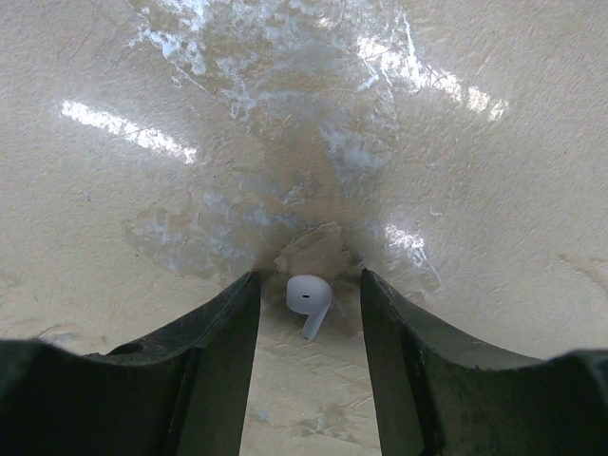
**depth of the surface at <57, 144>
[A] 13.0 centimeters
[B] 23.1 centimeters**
A

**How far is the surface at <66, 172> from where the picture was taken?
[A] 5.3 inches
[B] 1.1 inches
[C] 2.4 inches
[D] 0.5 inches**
A

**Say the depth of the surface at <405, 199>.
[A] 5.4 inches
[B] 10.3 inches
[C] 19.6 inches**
A

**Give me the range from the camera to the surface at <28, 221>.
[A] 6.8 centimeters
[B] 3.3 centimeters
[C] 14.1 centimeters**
C

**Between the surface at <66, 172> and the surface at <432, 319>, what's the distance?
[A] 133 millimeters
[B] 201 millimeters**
A

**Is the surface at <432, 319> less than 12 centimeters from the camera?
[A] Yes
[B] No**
A

